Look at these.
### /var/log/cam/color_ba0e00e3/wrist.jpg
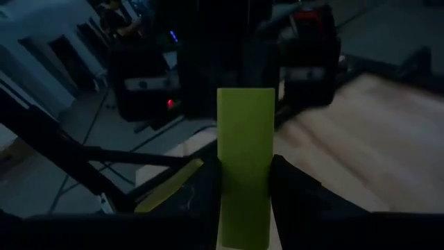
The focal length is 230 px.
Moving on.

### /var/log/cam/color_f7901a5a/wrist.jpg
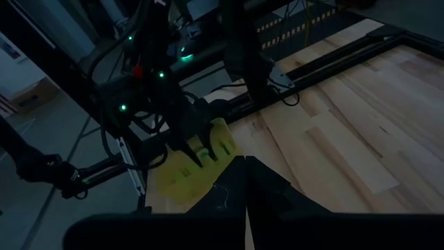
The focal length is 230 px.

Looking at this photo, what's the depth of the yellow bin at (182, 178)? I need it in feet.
1.5
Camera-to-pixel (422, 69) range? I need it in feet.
1.6
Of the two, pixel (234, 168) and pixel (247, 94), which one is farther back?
pixel (247, 94)
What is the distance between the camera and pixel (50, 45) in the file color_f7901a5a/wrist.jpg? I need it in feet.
1.4
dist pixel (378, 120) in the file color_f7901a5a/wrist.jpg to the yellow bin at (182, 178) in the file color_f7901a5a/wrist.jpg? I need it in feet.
1.3
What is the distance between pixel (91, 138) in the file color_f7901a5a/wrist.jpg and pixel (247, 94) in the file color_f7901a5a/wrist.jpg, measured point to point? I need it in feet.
9.1
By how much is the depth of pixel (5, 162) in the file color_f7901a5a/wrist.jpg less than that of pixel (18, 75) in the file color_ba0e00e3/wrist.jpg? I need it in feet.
3.6
